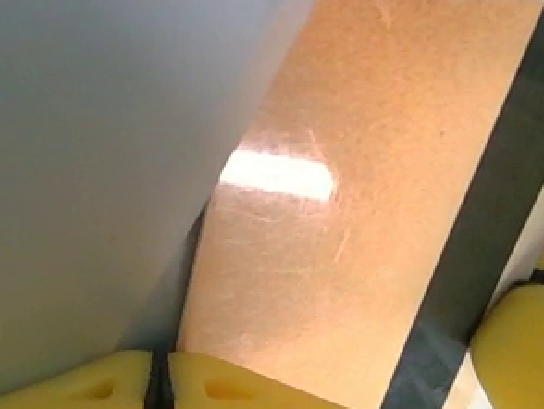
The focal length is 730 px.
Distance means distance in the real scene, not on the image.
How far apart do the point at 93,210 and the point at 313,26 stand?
0.096ft

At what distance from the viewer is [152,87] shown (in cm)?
6.9

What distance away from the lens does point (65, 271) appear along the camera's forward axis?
0.076 m

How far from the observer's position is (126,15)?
0.063 meters

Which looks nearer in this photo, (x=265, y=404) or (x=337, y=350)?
(x=265, y=404)

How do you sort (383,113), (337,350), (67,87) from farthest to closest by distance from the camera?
1. (337,350)
2. (383,113)
3. (67,87)

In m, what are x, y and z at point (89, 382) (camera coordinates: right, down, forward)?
(-0.020, 0.019, 0.080)

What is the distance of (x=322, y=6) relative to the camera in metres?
0.073

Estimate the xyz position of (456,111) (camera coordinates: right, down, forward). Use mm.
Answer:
(21, -11, 88)

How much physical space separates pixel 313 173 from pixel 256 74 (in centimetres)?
1.6

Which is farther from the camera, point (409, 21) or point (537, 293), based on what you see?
point (537, 293)

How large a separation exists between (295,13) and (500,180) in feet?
0.132

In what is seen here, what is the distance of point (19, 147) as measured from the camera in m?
0.064

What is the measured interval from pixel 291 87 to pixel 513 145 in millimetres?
33

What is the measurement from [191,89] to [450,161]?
0.121 feet

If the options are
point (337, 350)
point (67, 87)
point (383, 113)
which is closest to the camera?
point (67, 87)

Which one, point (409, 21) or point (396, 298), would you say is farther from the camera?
point (396, 298)

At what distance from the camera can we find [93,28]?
6.2 centimetres

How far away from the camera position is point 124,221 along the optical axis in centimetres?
7.7

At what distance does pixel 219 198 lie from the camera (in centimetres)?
8.2

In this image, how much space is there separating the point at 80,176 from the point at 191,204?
0.57 inches

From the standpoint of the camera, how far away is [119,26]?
0.207 ft

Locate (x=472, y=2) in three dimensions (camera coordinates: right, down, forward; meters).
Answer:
(0.021, -0.022, 0.080)
